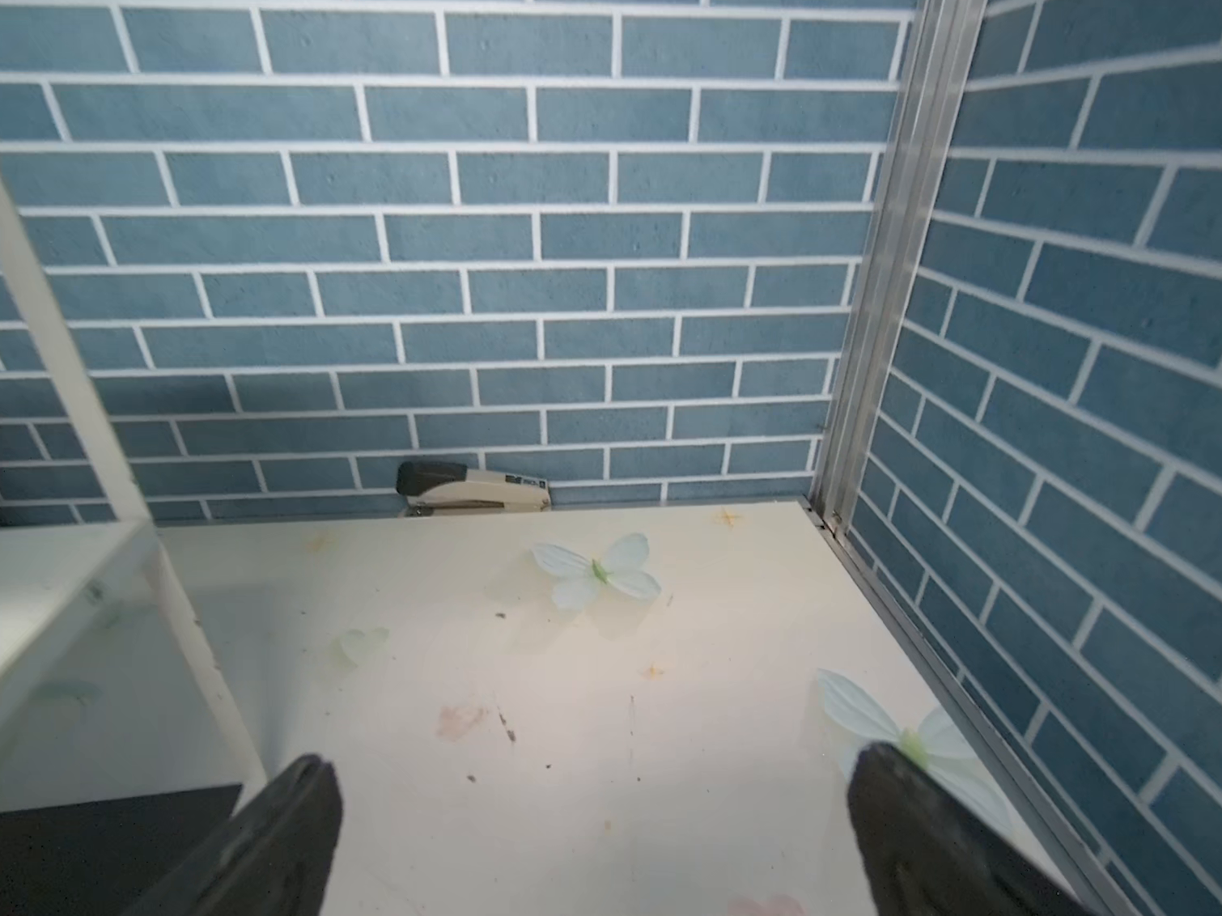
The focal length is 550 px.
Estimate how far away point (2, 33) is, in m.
0.389
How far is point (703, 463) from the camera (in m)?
0.554
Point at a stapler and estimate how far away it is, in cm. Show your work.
Pixel: (472, 490)
Edge pixels: (395, 486), (548, 486)
Apparent size = 548 − 395 = 153 px
Actual size ≈ 15.0 cm
Distance from the camera = focal length × actual size / apparent size = 550 × 15.0 / 153 = 53.9 cm
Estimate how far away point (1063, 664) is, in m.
0.342
